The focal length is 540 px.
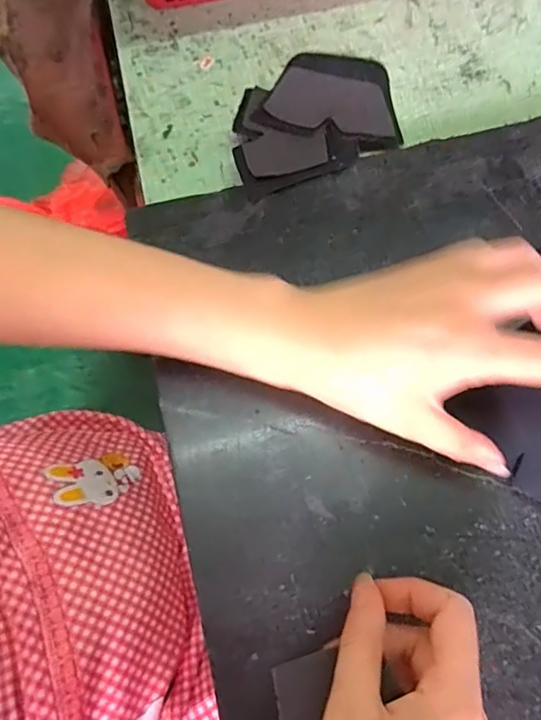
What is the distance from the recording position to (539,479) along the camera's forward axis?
281 millimetres

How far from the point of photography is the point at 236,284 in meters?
0.259

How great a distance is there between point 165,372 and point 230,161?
0.160 metres

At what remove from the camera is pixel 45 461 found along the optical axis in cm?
40.4

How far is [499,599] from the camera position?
280 mm

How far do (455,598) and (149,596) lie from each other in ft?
0.737

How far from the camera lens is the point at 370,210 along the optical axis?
1.122 feet

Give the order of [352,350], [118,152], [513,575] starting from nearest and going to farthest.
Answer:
[352,350], [513,575], [118,152]

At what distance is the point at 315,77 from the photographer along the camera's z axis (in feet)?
1.276

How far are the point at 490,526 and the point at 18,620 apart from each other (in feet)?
0.890

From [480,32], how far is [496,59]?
2.8cm

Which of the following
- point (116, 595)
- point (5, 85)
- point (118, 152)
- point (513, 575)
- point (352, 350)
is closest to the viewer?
point (352, 350)

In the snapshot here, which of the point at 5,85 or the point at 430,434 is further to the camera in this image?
the point at 5,85

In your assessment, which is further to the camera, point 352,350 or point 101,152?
point 101,152

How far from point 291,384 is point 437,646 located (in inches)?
5.09

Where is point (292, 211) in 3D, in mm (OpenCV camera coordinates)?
(16, -95, 346)

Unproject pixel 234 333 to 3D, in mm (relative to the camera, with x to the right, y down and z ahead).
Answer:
(-15, -12, 255)

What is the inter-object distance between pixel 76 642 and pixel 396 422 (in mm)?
239

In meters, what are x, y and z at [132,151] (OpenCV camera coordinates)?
(-0.094, -0.149, 0.403)

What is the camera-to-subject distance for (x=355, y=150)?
35.6cm

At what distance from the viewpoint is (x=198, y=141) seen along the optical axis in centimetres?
39.4

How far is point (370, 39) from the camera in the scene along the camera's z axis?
1.318 feet
